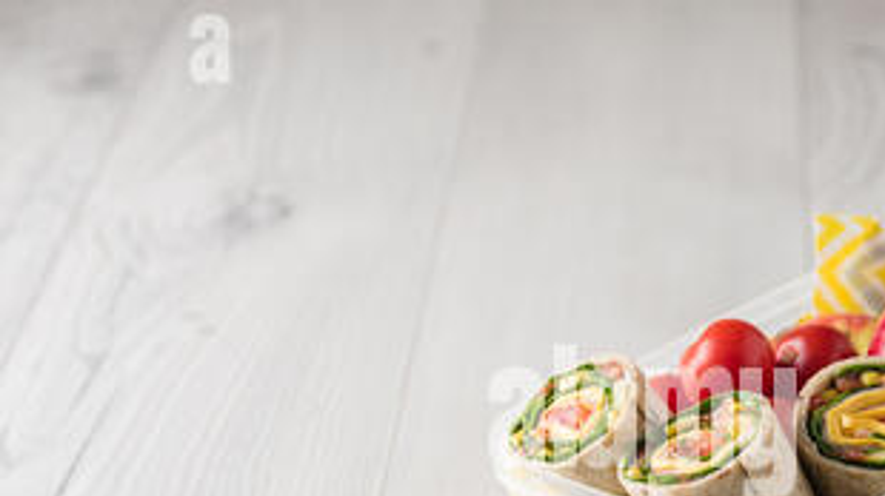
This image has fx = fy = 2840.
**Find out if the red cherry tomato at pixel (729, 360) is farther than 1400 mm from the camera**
No

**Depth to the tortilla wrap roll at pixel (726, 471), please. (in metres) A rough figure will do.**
0.93 m

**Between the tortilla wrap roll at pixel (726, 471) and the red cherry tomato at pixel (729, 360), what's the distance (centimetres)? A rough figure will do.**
8 cm

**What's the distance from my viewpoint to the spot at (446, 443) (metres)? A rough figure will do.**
1.17 m

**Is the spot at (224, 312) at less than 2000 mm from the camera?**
Yes

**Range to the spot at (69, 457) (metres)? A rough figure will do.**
1.17 m

